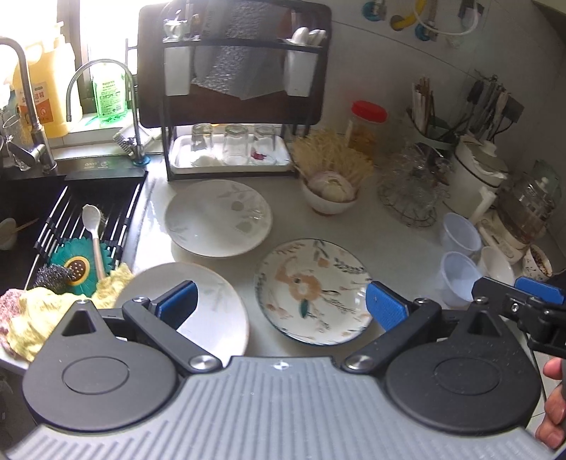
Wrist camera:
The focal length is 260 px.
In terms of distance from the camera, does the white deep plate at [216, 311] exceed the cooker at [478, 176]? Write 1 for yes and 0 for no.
0

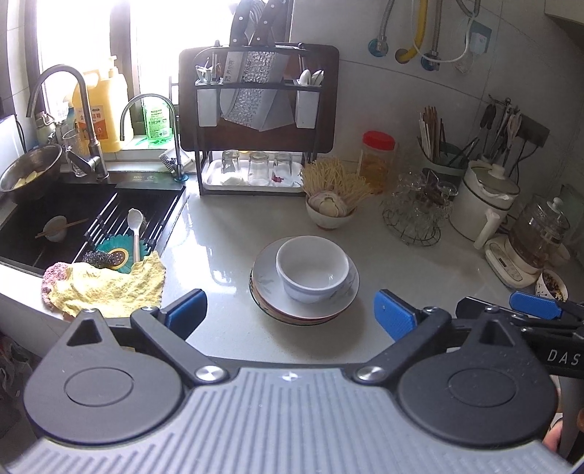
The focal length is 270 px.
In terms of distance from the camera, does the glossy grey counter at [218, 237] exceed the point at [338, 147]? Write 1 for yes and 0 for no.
0

